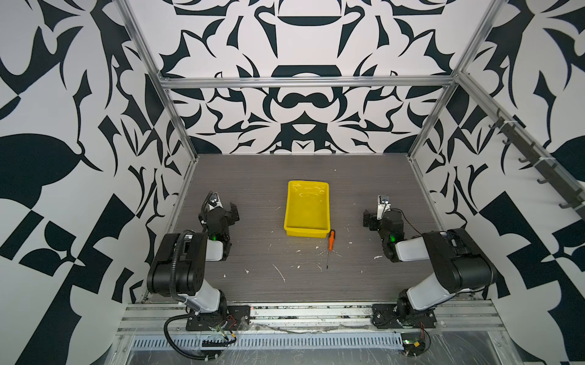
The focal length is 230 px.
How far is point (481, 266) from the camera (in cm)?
46.5
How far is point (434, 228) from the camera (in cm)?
97.4
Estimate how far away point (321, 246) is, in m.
0.911
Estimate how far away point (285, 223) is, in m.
0.895
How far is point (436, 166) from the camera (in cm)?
109.0
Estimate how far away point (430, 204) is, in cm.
110.0
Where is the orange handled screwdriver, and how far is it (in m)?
(332, 233), 0.927 m
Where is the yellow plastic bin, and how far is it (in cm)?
(307, 213), 101.8 cm
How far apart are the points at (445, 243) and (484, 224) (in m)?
0.429
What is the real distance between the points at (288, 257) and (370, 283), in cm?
31.3
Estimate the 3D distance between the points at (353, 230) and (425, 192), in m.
0.458
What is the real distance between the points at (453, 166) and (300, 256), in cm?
73.3
